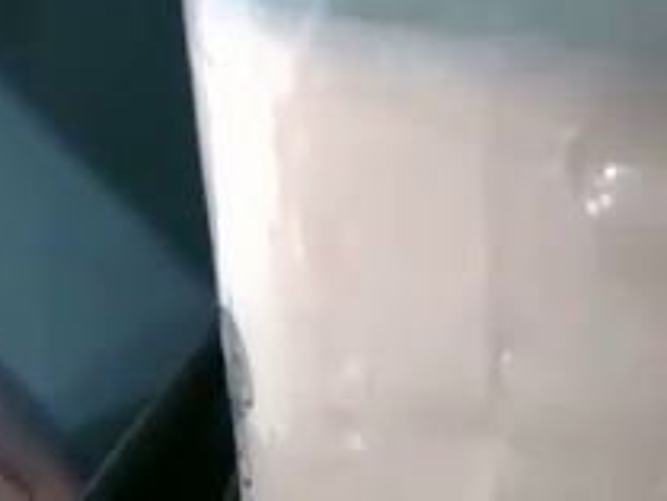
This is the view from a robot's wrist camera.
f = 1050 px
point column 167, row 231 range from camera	43.2 cm
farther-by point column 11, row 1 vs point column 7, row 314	12.0 cm
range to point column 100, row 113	48.1 cm
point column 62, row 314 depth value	41.8 cm
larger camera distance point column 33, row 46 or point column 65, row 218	Point column 33, row 46
